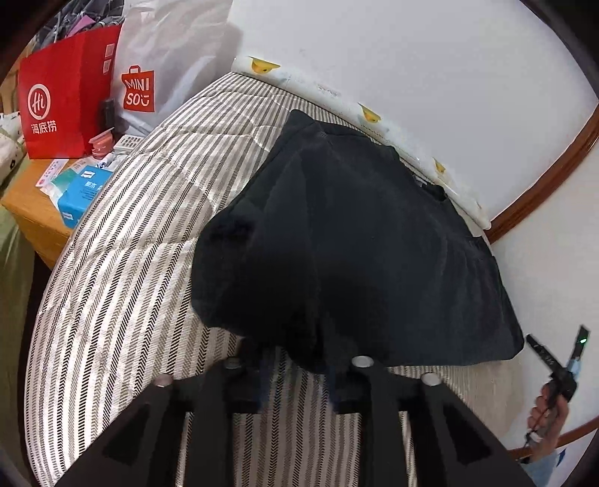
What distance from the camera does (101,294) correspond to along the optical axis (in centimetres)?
9.5

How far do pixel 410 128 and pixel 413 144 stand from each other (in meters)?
0.04

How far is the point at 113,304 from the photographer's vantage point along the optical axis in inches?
3.82

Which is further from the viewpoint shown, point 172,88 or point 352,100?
point 352,100

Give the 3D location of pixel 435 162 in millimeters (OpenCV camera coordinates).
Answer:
(347, -245, 469)

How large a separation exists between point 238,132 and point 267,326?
0.709ft

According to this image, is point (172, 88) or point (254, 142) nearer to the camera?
point (254, 142)

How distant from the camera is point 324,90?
0.35 meters

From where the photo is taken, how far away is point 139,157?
0.489 feet

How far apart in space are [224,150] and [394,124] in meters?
0.42

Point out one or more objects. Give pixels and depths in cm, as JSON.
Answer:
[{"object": "striped bed", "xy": [124, 270], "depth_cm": 10.8}]

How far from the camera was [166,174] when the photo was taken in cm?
15.3

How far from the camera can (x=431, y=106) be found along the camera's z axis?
1.230 feet

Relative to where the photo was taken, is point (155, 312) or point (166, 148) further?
point (166, 148)

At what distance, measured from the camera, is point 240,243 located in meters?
0.11

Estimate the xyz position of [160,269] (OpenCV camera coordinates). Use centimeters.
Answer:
(-8.1, 0.6, 12.0)

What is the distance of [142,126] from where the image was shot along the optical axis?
318 millimetres

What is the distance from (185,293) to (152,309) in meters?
0.02
